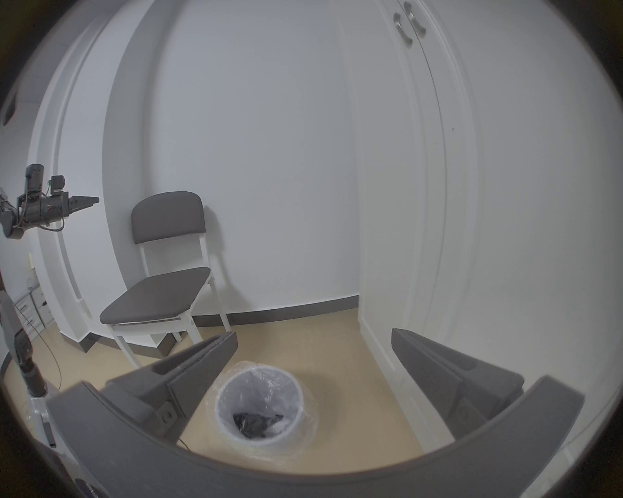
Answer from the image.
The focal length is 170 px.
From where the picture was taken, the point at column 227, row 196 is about 0.73 metres away.
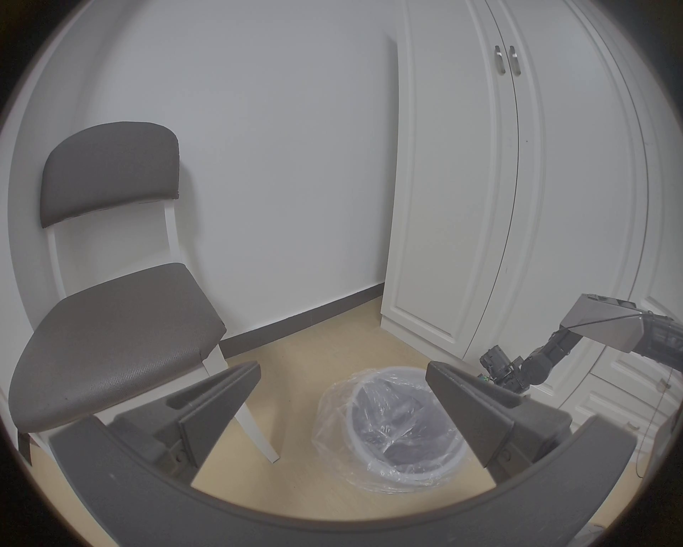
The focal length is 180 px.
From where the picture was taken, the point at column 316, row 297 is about 0.83 metres away.
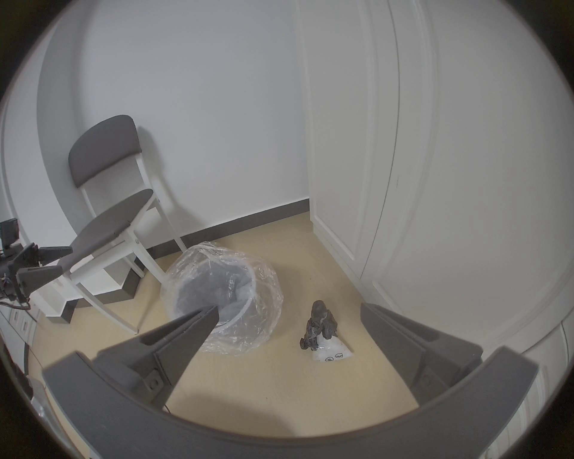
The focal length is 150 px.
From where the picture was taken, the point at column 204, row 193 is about 0.73 metres away.
